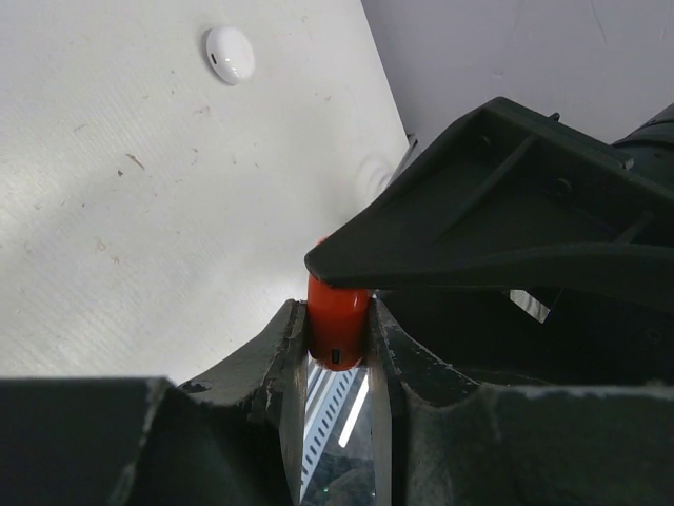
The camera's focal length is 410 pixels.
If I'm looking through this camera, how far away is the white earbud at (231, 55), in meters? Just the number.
0.361

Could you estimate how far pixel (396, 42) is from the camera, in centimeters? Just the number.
67.7

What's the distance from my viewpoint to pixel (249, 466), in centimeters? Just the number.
5.8

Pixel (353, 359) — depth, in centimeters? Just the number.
13.8

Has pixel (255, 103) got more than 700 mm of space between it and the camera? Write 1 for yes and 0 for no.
0

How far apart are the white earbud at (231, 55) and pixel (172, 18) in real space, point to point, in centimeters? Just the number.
5.3

